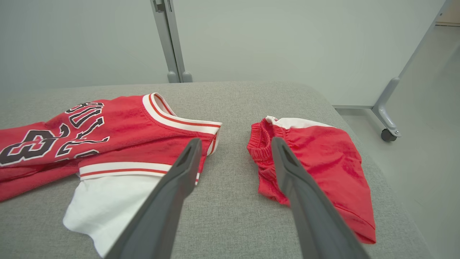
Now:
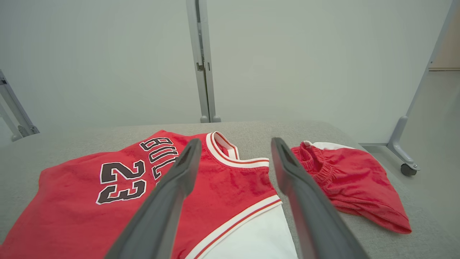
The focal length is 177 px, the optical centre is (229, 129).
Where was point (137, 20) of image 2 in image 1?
out of view
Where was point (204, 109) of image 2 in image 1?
[170, 62]
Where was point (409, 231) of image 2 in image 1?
[374, 241]
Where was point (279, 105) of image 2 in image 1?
[259, 61]
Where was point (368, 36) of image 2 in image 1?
out of view
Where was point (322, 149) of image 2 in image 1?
[287, 129]
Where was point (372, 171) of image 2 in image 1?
[346, 156]
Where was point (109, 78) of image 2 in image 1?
[48, 24]
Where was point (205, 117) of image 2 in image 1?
[173, 73]
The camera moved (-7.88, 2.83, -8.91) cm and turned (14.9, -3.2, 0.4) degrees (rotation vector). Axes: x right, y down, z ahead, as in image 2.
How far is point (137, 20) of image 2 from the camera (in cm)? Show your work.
Same point in image 1: out of view, so can't triangulate
Depth ~ 72.0 cm
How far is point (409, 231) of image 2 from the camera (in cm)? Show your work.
Same point in image 1: (374, 241)
Lens distortion: too large to triangulate
Depth ~ 23.4 cm
